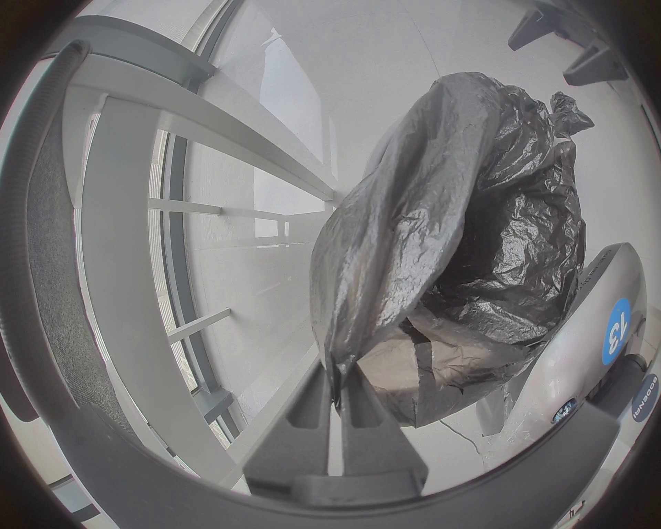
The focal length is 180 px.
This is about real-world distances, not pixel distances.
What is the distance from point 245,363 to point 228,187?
61.7 centimetres

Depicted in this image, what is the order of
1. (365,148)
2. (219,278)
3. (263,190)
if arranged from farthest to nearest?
(219,278), (263,190), (365,148)

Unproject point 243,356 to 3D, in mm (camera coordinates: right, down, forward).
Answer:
(-320, 335, 574)

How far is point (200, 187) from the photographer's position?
20.39 inches

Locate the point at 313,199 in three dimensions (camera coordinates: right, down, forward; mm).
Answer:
(-41, -158, 410)

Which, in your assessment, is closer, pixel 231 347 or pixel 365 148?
pixel 365 148

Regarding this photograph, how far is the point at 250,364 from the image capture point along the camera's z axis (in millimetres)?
570

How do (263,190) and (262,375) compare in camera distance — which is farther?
(262,375)

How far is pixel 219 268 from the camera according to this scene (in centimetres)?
53.6

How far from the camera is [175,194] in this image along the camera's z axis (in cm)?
51.2

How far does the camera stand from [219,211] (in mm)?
498

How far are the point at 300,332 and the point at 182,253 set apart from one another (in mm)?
545

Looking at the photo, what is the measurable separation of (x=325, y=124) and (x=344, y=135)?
0.062 metres

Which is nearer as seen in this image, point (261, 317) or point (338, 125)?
point (338, 125)

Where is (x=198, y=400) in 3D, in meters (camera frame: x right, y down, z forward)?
(-0.587, 0.602, 0.557)

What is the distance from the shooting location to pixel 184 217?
55.7cm

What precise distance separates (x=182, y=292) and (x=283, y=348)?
0.457m

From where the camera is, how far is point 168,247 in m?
0.527

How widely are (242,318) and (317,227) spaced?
1.270ft

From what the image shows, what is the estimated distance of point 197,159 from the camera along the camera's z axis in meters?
0.510

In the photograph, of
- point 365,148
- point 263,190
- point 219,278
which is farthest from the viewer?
point 219,278

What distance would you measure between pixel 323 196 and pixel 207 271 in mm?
492

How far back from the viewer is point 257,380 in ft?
1.889
